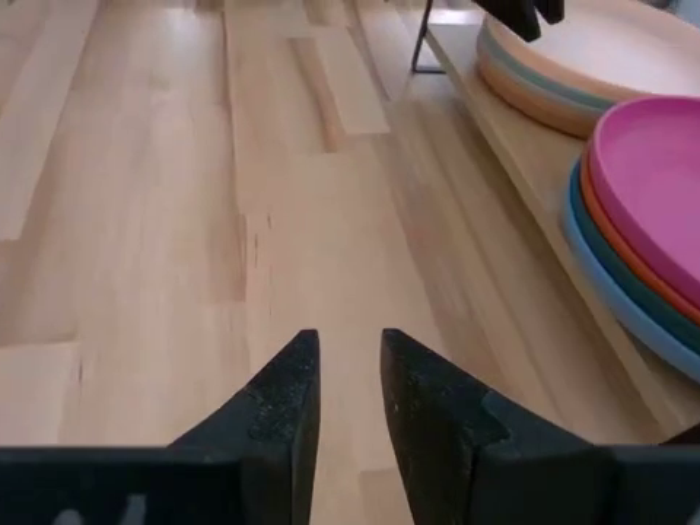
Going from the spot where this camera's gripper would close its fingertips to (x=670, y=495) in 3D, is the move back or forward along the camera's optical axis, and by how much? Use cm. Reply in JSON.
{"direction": "back", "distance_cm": 7.2}

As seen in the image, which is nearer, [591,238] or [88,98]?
[591,238]

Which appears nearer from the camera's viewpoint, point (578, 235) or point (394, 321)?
point (578, 235)

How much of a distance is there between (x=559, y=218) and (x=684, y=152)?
0.248 feet

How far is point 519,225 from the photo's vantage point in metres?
0.348

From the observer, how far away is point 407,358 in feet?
0.297

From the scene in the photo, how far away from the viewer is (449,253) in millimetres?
321

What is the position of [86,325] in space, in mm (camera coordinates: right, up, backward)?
(-145, -35, -247)

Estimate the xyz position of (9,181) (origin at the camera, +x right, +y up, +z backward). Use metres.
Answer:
(-0.235, 0.056, -0.306)

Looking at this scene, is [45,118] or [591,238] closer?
[591,238]

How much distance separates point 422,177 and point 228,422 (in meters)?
0.325

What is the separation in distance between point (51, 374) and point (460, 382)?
0.230 m

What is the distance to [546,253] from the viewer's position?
333 millimetres

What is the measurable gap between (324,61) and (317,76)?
3.0 centimetres

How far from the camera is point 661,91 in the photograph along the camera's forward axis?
0.371 metres

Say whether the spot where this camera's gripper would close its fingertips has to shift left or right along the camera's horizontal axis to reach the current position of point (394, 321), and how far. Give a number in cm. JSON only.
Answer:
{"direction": "right", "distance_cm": 2.4}

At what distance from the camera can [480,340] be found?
0.281m

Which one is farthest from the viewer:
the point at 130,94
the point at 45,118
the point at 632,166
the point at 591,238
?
the point at 130,94

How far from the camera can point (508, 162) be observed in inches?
12.99

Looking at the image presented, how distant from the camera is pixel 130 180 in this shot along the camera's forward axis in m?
0.323

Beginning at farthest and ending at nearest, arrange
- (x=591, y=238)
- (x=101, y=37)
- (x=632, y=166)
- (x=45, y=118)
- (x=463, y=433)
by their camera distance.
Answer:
(x=101, y=37), (x=45, y=118), (x=632, y=166), (x=591, y=238), (x=463, y=433)

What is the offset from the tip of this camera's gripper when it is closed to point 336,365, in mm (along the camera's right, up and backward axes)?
(-10, -37, -147)

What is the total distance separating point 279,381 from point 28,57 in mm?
479

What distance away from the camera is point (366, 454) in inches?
9.07

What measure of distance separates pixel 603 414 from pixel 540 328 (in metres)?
0.056

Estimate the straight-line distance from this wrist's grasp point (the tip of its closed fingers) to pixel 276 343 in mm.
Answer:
158

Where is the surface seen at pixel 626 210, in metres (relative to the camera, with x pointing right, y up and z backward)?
(0.116, 0.022, -0.207)
